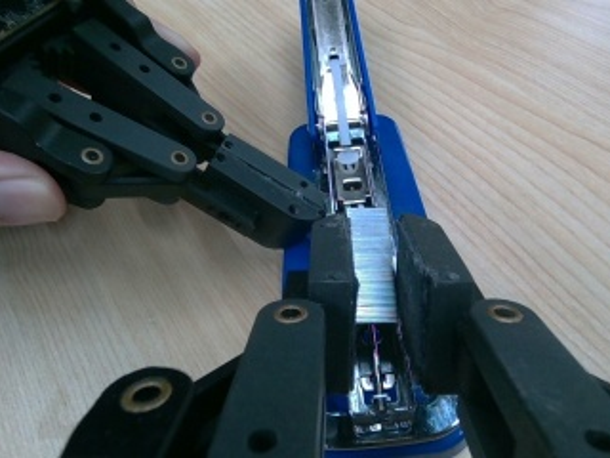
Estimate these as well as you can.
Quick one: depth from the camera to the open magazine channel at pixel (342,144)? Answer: Its depth is about 14.8 centimetres.
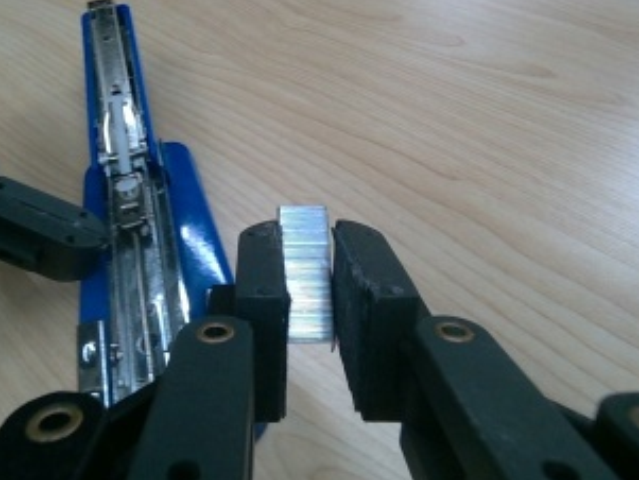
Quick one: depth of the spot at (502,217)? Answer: Its depth is about 19.4 centimetres.
